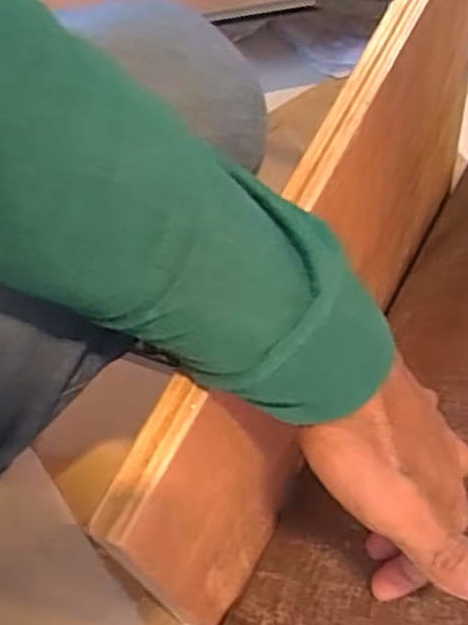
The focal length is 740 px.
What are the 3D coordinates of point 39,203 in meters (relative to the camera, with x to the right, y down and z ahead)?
(-0.062, -0.034, 0.233)

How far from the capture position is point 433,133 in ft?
1.899

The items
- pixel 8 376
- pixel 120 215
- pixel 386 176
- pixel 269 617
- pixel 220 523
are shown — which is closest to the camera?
pixel 120 215

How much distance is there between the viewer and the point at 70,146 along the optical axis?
230 mm

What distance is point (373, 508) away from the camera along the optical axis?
1.021 feet

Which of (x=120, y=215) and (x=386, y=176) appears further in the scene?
(x=386, y=176)

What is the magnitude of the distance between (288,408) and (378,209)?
0.232m

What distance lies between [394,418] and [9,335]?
172 millimetres

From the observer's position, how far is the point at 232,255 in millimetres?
279

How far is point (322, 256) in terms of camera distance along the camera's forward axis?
0.299 m

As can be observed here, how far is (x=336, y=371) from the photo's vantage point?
0.304 meters

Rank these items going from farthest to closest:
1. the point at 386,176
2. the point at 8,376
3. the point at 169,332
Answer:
the point at 386,176 > the point at 8,376 > the point at 169,332

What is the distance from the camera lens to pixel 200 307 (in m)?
0.274

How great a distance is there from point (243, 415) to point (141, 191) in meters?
0.165

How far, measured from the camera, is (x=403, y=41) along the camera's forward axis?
42.2 centimetres

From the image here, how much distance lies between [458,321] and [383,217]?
0.091m

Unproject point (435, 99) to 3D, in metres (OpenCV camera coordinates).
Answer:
(0.145, -0.153, 0.546)

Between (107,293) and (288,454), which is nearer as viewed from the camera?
(107,293)

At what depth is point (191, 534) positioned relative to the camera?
1.174ft

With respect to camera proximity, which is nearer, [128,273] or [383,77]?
[128,273]

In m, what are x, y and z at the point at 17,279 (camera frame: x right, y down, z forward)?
(-0.078, -0.012, 0.263)

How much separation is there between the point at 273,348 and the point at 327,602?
0.216 meters

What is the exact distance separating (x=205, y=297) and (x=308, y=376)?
59 millimetres
